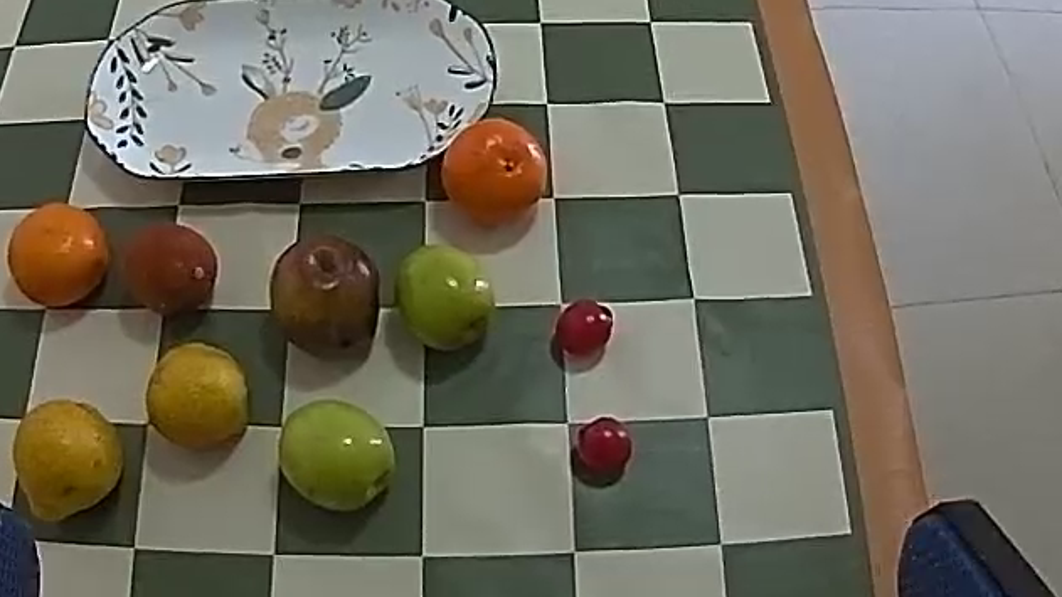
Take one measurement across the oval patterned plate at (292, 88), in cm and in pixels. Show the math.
Real span ≈ 28.1 cm
Edges: (85, 96), (498, 76)
Span in the image = √((498 - 85)² + (96 - 76)²) = 413 px
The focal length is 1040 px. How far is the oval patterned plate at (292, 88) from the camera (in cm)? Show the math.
Depth = focal length × real span / span in the image = 1040 × 28.1 / 413 = 70.8 cm
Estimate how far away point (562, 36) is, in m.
0.720
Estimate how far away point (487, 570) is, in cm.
51.9
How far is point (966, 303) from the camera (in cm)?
139.4
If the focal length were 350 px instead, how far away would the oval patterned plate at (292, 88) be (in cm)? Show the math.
Depth = focal length × real span / span in the image = 350 × 28.1 / 413 = 23.8 cm
